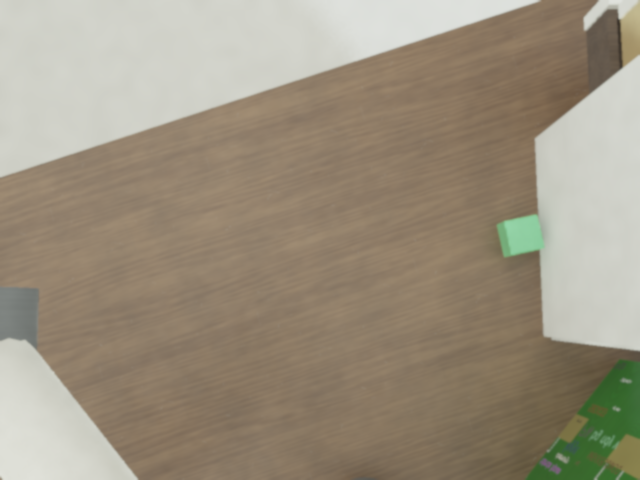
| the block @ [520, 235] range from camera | 32.3 in |
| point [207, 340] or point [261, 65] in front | Point [207, 340] |
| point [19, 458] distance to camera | 16.7 in |
